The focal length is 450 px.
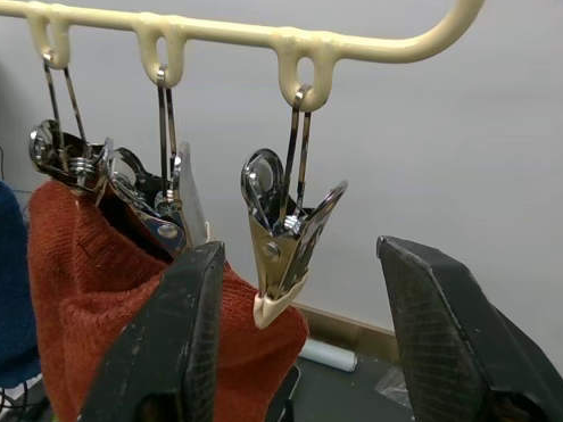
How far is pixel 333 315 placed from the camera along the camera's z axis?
1.024 metres

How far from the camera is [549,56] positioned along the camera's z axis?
0.580 meters

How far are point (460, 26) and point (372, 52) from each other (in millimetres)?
24

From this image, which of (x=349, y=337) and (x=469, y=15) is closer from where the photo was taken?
(x=469, y=15)

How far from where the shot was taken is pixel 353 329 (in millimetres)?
1033

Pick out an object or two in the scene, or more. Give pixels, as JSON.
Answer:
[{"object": "outermost metal clip", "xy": [283, 240]}]

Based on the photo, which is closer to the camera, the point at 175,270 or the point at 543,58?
the point at 175,270

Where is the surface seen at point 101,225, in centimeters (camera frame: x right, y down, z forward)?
(-6.0, 0.5, 14.4)

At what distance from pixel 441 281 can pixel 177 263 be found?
0.048 metres

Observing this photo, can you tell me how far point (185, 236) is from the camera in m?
0.140

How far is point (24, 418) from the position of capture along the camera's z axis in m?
0.866

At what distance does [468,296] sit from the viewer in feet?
0.245

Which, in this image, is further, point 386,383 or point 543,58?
point 386,383

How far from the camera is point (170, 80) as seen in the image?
0.165m

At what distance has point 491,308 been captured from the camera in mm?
73

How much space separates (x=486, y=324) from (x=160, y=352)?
0.050 m

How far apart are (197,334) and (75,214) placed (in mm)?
99

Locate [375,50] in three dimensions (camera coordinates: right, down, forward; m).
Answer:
(0.027, -0.046, 0.127)
